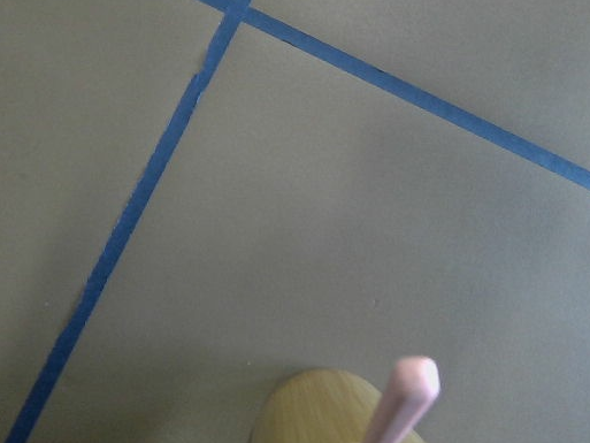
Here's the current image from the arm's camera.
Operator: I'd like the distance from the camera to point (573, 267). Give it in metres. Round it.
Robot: It's 0.31 m away.
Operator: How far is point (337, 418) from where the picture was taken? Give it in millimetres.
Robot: About 199 mm.
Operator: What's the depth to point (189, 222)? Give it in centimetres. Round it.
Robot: Its depth is about 30 cm.
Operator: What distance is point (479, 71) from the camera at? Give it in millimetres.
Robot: Estimated at 316 mm.
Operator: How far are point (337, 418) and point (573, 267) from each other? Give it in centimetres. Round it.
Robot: About 19 cm apart.
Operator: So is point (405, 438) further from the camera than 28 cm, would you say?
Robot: No
